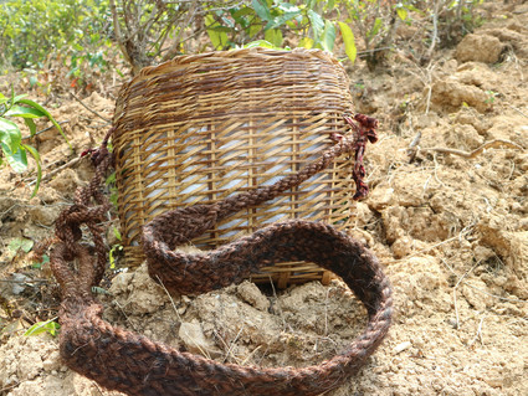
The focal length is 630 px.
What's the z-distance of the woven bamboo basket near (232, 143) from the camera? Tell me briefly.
Looks like 0.746 m.
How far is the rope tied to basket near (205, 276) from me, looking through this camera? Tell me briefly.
Roughly 0.711 m from the viewpoint.
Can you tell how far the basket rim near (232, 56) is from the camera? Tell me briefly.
It's roughly 0.729 m from the lens.
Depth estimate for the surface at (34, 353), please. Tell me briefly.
It's 0.689 m away.
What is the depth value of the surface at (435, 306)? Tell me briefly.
Roughly 0.756 m.
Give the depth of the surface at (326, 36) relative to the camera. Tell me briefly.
It's 0.917 m away.
